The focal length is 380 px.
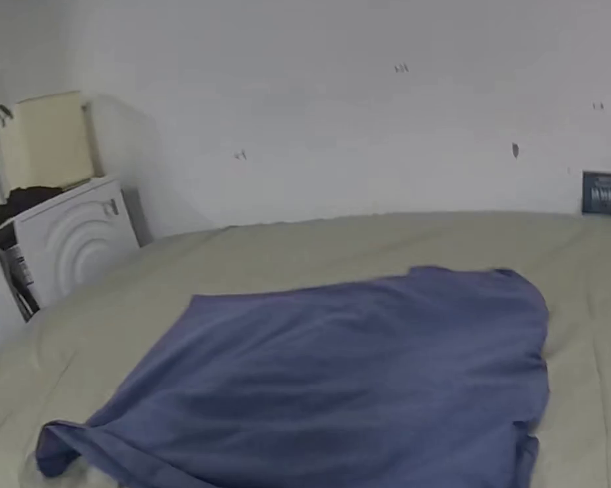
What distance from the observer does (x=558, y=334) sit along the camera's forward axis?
396 mm

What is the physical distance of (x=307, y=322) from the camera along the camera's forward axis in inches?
21.30

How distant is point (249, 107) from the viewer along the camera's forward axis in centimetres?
138.0

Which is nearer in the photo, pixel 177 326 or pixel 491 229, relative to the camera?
pixel 177 326

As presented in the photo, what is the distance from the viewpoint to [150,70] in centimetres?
150.3

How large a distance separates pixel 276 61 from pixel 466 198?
815mm

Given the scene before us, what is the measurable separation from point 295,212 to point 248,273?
610 millimetres

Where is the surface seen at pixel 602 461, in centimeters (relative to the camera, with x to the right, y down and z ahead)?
(26.1, 18.1, 21.5)

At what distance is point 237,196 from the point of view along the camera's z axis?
1.52 m

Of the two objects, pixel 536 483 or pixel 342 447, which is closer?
pixel 536 483

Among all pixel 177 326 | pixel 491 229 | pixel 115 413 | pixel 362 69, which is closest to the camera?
pixel 115 413

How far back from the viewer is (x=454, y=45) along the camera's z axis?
102.5 cm

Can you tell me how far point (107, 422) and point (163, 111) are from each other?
1408mm

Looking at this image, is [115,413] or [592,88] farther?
[592,88]

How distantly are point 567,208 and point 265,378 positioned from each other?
1.09m

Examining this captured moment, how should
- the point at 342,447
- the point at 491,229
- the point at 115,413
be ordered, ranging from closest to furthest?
the point at 342,447, the point at 115,413, the point at 491,229

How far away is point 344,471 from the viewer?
0.29 meters

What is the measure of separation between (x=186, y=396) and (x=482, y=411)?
1.173ft

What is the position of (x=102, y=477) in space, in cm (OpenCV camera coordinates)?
(-26.0, 24.9, 35.0)

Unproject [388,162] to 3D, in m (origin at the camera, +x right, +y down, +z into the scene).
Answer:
(0.265, -0.279, 1.230)

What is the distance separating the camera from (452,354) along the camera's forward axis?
1.320ft

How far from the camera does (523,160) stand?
3.409 feet

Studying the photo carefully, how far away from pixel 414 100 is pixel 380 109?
4.42 inches
